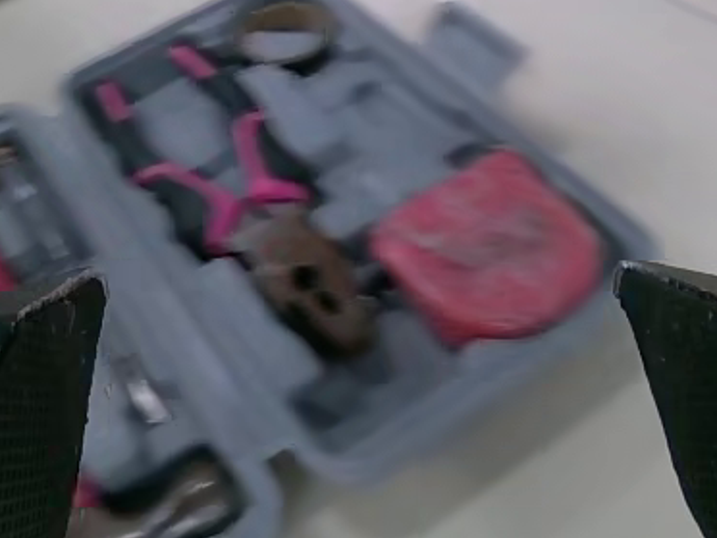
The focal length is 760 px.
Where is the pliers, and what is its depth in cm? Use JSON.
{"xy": [301, 272], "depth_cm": 22.6}
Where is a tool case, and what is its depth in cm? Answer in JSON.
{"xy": [392, 114], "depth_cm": 26.7}
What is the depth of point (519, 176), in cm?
22.9
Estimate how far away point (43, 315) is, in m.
0.08
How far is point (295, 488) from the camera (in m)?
0.19
